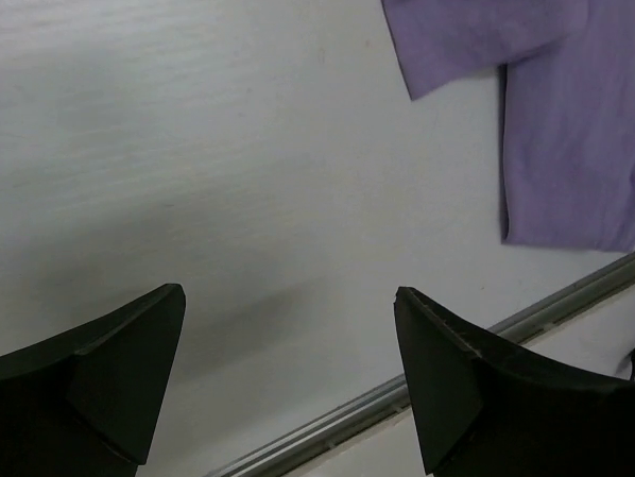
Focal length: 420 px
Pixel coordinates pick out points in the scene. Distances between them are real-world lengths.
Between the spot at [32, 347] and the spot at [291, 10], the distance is 166mm.
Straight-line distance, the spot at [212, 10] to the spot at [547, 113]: 217mm.
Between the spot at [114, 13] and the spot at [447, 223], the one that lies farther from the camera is the spot at [447, 223].
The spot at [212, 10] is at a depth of 170mm.
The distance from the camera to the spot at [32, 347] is 87mm.
